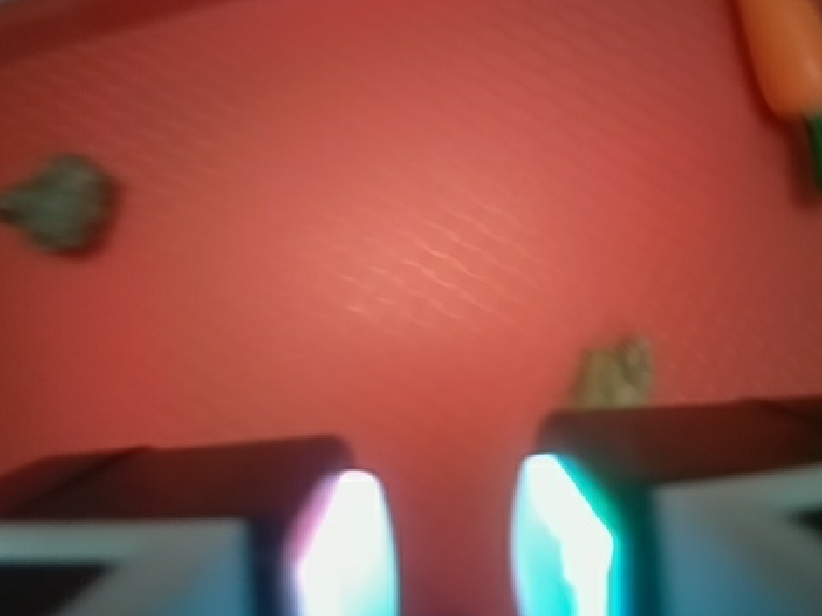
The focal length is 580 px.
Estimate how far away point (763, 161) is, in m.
0.225
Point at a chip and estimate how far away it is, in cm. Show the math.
Location: (618, 370)
Edge pixels: (578, 371), (651, 371)
Size in the image = 651 - 578 = 73 px
Actual size: about 2.8 cm
Depth = focal length * actual size / size in the image = 580 * 2.8 / 73 = 22.2 cm
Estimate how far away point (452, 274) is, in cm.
21.5
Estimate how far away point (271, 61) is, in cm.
22.1
